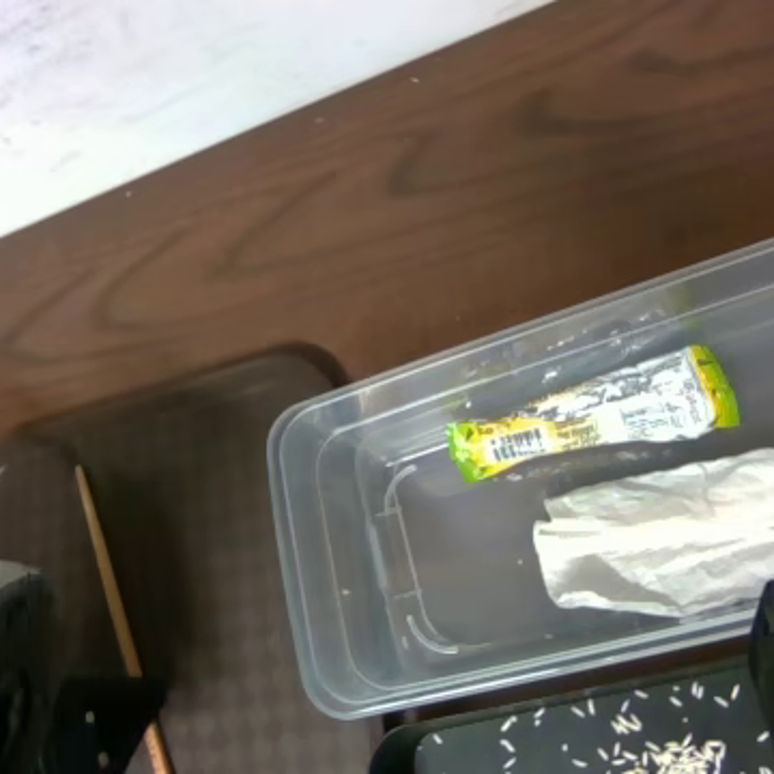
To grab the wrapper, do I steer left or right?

Right.

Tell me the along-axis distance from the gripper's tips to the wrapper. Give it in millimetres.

228mm.

